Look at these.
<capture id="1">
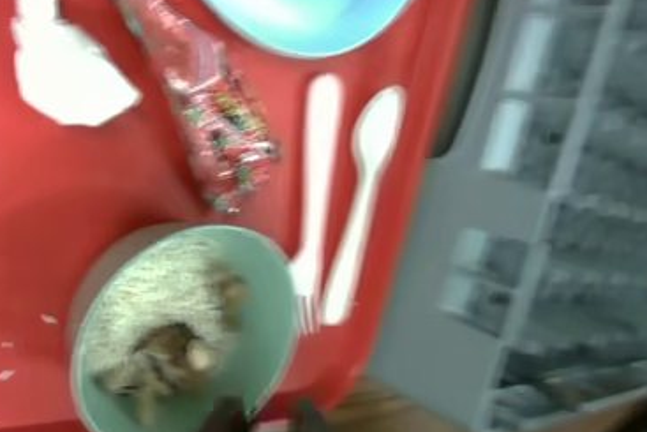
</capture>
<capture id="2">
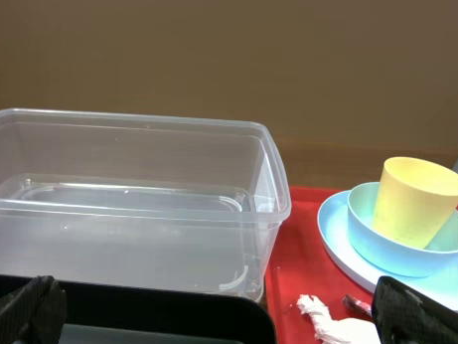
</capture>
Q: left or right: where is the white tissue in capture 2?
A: Right
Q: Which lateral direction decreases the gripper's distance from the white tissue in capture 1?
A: Left
